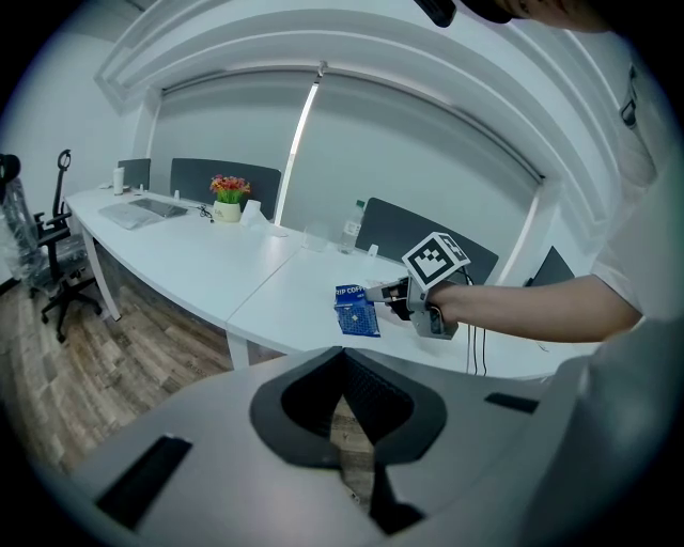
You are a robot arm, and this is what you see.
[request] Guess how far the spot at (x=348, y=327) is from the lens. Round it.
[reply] Approx. 29 centimetres
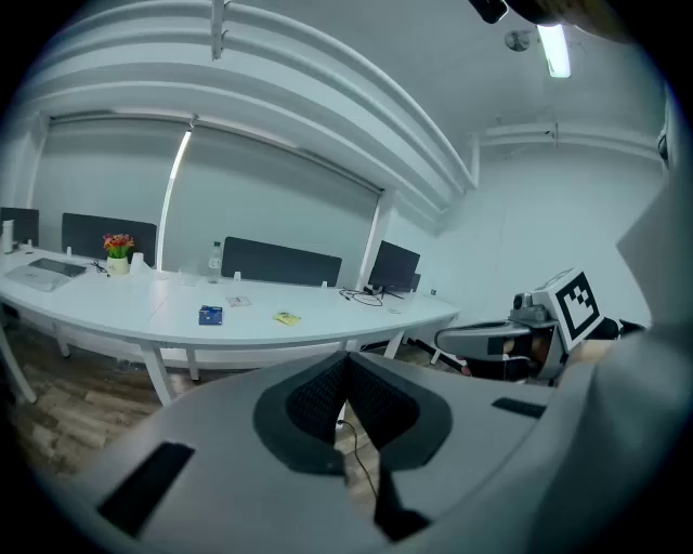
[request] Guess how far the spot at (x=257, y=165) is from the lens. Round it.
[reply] Approx. 98 centimetres
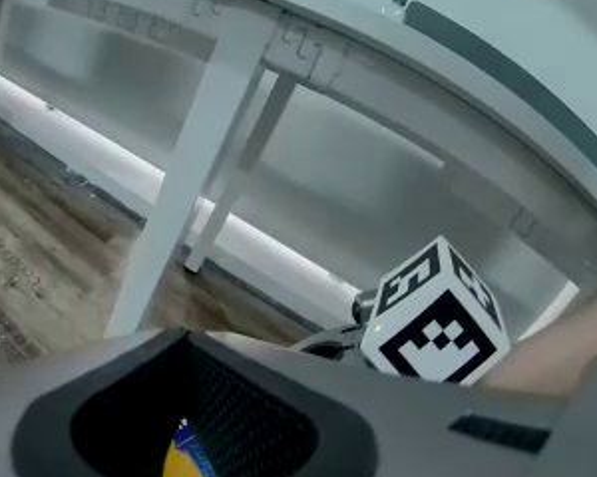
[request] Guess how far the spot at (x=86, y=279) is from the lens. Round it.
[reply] Approx. 68 centimetres
